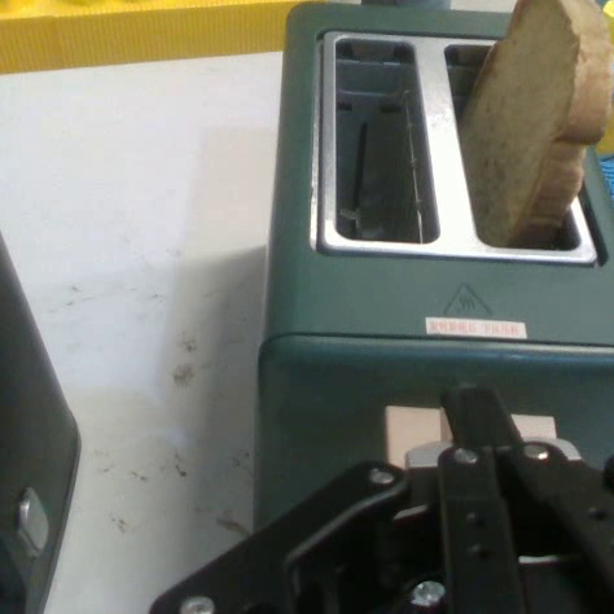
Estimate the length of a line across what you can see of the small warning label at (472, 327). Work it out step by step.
Real size ≈ 3.0 cm
Edges: (425, 325), (526, 330)
Size in the image = √((526 - 425)² + (330 - 325)²) = 101 px
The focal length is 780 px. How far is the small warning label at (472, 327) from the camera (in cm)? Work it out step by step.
Depth = focal length × real size / size in the image = 780 × 3.0 / 101 = 23.2 cm
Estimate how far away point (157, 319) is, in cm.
42.8
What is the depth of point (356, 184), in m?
0.396
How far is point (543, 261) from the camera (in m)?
0.253
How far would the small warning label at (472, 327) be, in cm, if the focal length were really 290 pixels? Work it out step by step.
Depth = focal length × real size / size in the image = 290 × 3.0 / 101 = 8.6 cm
